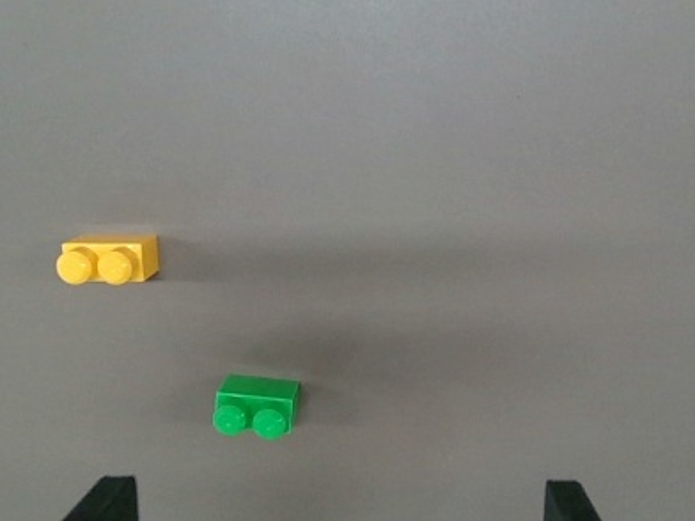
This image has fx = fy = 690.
> Between point (140, 20) and point (334, 266), how far is it (cm)? Answer in JSON.
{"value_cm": 24.6}
> Is point (458, 516) located more distant from the camera compared to point (78, 282)? Answer in JSON.
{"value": true}
> Point (651, 68) and point (458, 516): distance (cm)? Answer in JSON.
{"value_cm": 42.0}
